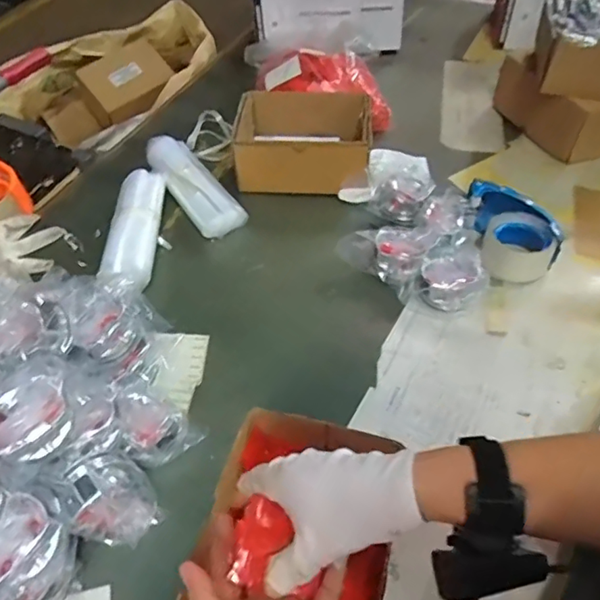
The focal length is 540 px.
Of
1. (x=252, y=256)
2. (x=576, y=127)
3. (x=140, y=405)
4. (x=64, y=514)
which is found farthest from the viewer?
(x=576, y=127)

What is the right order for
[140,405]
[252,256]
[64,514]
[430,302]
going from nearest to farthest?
[64,514] < [140,405] < [430,302] < [252,256]

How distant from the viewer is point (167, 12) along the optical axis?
57.27 inches

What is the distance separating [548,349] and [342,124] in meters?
0.472

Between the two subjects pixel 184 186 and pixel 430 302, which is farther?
pixel 184 186

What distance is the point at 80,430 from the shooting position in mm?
516

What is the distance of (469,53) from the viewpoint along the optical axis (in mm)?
1072

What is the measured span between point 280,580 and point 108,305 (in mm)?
359

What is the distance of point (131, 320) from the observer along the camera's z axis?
1.960ft

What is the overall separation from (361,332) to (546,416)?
0.747 ft

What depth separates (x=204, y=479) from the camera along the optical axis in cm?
56.0

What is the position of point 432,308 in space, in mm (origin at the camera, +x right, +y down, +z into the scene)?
(168, 11, 680)

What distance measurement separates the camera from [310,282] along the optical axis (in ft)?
2.363

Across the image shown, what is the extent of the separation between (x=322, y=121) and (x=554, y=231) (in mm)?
396

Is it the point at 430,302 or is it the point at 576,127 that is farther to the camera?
the point at 576,127

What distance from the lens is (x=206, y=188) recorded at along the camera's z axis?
0.779 meters

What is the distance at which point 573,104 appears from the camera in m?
0.813

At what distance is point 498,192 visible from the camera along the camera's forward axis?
0.733m

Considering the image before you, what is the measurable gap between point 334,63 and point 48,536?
31.12 inches

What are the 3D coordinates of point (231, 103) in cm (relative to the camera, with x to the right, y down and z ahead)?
(-14.0, -40.2, 109.2)

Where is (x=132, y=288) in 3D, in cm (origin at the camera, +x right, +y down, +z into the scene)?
(-19.8, -1.4, 63.2)

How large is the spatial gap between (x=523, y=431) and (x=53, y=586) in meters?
0.475

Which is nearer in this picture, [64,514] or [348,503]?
[348,503]
